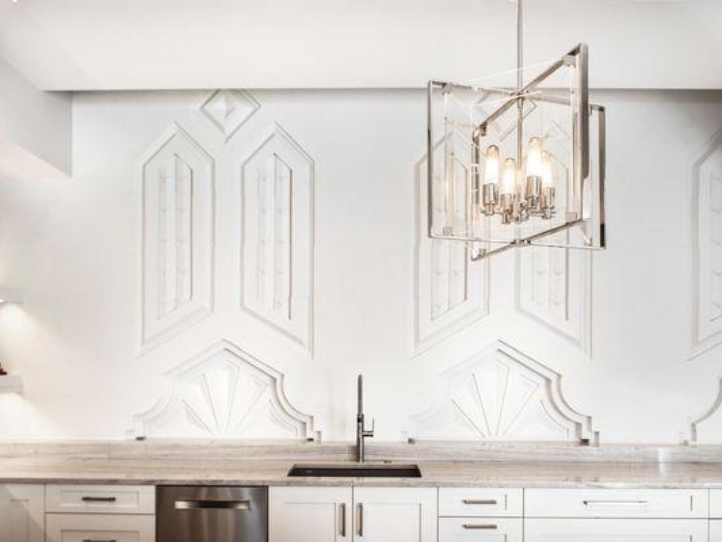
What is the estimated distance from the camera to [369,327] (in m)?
3.67

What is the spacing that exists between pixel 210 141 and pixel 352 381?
133 centimetres

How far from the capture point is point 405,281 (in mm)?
3681

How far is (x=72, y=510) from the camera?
3148 mm

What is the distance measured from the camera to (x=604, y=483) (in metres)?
3.07

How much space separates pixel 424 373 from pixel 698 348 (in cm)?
128

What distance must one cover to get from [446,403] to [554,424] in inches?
20.3

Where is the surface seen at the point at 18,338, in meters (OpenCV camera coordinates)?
(-1.62, 0.32, 3.72)

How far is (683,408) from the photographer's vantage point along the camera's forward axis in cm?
361

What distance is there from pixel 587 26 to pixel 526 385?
5.39ft

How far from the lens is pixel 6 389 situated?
3578 mm

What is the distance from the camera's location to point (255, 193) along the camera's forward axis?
3733mm

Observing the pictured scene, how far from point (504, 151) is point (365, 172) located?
5.62 ft

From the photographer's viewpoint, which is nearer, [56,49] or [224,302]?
[56,49]

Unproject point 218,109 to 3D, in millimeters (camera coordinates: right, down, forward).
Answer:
(-684, -779, 3767)

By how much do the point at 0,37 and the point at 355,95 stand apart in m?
1.54

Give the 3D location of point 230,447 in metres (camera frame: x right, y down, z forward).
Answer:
(-0.60, 0.81, 3.60)

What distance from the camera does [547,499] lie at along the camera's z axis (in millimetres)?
3084

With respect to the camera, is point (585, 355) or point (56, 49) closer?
point (56, 49)

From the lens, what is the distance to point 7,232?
375 cm

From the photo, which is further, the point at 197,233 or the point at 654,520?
the point at 197,233
